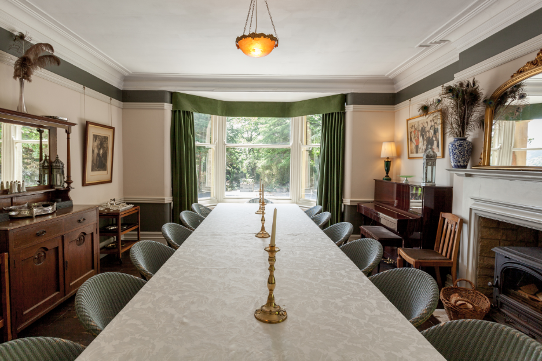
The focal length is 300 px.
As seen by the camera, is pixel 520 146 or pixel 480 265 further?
pixel 480 265

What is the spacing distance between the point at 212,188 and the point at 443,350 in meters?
4.77

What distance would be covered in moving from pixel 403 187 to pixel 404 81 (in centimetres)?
167

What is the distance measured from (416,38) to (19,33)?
3.82 metres

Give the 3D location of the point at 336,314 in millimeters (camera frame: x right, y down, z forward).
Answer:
(253, 520, 1189)

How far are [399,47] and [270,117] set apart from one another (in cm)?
263

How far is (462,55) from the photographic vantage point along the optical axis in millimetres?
3067

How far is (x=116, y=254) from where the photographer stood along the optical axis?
12.9 feet

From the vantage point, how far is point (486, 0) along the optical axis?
2.42 meters

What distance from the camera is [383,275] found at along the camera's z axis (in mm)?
1758

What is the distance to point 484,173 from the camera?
2.61m

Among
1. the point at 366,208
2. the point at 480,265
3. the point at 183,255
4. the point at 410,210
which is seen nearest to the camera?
the point at 183,255

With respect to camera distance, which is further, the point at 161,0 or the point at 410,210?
the point at 410,210

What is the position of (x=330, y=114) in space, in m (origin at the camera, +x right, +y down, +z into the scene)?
(0.99, -1.10, 5.04)

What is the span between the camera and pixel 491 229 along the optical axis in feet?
8.94

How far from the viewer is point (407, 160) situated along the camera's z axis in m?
4.36

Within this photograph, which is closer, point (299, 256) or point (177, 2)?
point (299, 256)

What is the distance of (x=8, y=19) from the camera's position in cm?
247

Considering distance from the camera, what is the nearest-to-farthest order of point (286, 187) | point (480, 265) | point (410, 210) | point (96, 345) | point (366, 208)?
point (96, 345)
point (480, 265)
point (410, 210)
point (366, 208)
point (286, 187)

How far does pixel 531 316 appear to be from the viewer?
2178 millimetres

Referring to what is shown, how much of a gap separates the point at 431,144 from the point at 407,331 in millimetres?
3151

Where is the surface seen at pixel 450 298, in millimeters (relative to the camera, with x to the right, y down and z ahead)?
(1511, 993, 2618)

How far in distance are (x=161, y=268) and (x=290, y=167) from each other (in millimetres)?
4281
